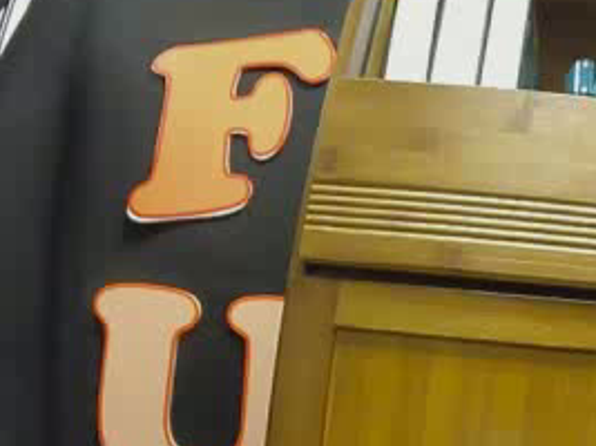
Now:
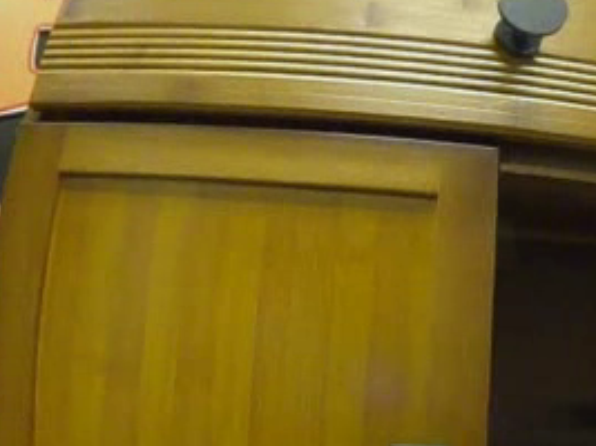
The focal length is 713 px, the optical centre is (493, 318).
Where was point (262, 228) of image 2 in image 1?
[526, 385]
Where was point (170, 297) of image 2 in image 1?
[445, 443]
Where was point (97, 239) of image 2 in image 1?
[373, 389]
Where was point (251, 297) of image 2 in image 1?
[517, 444]
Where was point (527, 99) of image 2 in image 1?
out of view
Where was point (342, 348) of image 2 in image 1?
out of view
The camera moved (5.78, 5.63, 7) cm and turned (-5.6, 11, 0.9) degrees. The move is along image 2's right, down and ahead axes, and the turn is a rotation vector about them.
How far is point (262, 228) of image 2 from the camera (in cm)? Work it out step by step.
Match in image 1: (526, 385)
Lens distortion: too large to triangulate
Depth ≈ 35.0 cm
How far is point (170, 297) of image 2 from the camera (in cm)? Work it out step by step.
Match in image 1: (445, 443)
Lens distortion: too large to triangulate
Depth ≈ 33.7 cm
